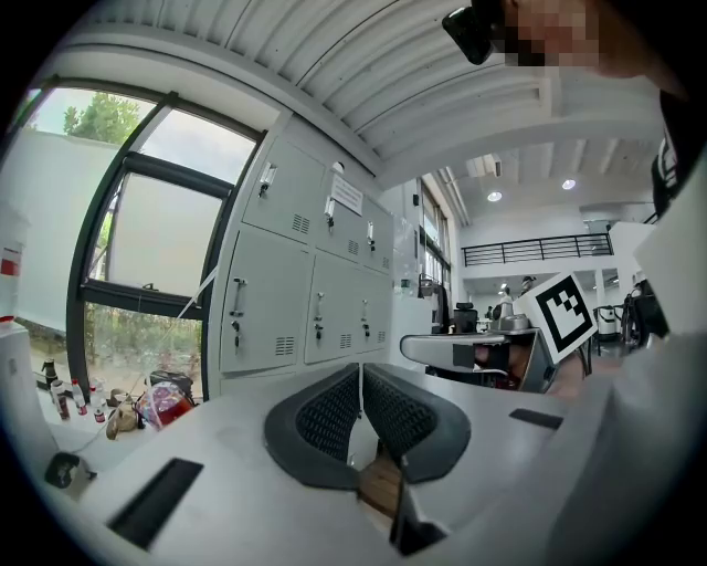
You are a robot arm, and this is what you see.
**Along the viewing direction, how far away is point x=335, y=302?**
Around 699 mm.

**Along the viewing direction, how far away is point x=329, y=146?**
Around 1310 mm.

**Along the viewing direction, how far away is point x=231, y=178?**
Around 937 mm.

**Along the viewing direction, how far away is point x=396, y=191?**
Around 2170 mm.

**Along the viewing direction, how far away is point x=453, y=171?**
Around 4112 mm.

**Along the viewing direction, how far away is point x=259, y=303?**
Around 467 mm.

